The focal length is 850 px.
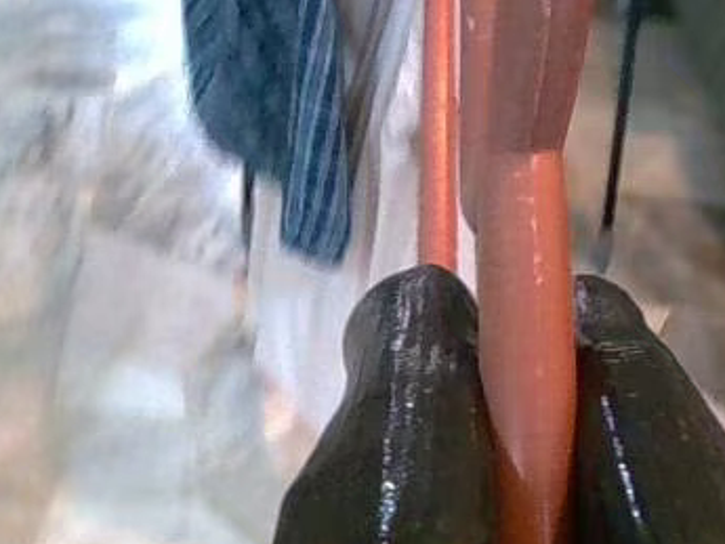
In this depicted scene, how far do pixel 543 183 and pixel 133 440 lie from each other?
3.482 feet

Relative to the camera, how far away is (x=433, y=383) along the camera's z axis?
0.221 ft

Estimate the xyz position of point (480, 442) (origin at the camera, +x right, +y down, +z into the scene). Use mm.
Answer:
(9, 13, 64)

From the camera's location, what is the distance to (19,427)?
108.5cm

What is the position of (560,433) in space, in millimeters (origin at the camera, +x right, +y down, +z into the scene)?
(16, 13, 66)

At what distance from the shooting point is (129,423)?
109.0 centimetres

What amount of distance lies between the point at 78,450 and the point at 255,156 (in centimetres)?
47.5

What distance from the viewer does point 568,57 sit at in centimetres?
7.1

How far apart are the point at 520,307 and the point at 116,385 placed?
113.2 centimetres

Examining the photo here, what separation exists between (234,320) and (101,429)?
244 millimetres

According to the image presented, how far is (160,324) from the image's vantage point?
123.2 cm

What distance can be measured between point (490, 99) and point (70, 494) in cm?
103.3

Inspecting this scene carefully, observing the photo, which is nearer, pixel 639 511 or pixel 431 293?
pixel 639 511

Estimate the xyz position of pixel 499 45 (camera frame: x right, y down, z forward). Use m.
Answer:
(0.012, -0.019, 0.073)

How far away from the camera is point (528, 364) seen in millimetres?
67

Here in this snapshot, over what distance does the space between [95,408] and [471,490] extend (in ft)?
3.660

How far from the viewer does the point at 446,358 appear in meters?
0.070

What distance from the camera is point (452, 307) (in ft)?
0.249

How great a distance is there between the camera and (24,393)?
44.41 inches
